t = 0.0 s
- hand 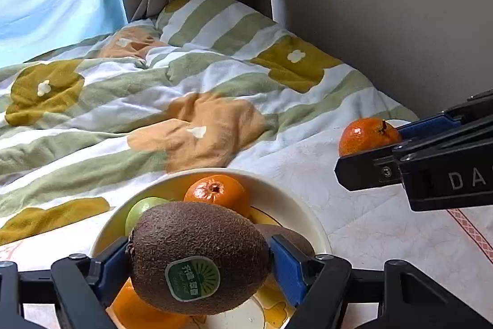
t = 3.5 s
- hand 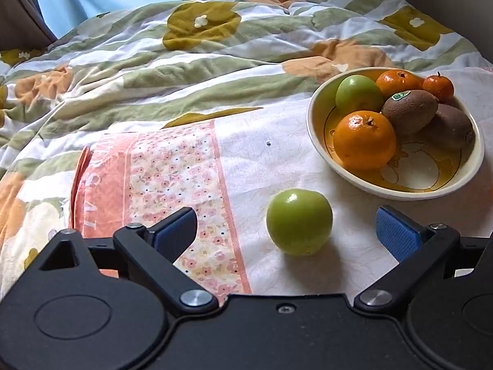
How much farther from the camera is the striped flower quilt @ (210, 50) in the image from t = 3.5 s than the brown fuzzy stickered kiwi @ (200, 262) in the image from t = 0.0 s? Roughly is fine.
0.70 m.
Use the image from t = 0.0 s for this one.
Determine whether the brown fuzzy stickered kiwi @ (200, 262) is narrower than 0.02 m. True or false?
False.
